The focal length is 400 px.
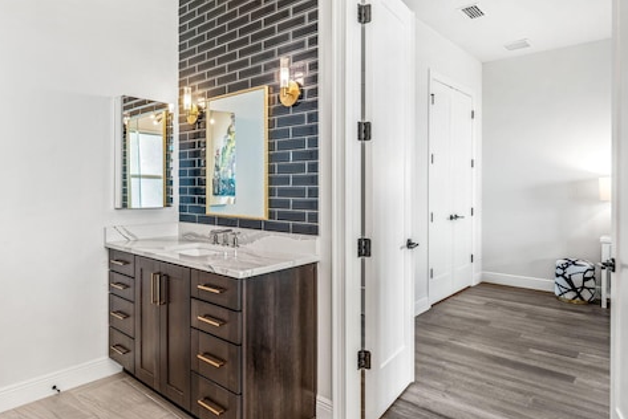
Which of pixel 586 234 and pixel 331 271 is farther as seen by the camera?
pixel 586 234

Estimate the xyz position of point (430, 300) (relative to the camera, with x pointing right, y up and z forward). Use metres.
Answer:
(1.23, -0.96, 4.35)

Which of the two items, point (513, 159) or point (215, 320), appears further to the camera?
point (513, 159)

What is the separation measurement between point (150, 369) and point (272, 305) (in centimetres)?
103

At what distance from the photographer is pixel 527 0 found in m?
3.59

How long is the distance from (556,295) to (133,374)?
14.7ft

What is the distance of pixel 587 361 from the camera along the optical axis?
3.09 m

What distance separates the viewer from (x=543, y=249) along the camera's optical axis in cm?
511

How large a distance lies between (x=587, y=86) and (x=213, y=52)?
4.34 meters

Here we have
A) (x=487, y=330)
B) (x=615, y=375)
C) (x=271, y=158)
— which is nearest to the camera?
(x=615, y=375)

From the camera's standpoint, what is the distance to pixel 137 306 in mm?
2532

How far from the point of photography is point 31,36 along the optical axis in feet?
7.86

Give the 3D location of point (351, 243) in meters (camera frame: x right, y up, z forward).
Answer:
(0.19, -0.18, 2.15)

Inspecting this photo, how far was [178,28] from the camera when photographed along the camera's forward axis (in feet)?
10.4

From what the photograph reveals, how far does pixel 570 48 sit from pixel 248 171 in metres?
4.42

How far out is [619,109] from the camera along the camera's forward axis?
1804 mm

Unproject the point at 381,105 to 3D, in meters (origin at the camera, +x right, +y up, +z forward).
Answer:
(0.38, 0.59, 2.27)

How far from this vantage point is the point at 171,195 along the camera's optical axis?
3143mm

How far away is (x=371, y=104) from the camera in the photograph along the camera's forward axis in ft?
7.19

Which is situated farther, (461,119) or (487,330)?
(461,119)

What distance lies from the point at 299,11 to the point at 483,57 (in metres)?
3.82

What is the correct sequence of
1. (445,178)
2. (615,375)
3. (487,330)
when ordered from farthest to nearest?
(445,178)
(487,330)
(615,375)

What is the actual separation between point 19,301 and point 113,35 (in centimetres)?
187
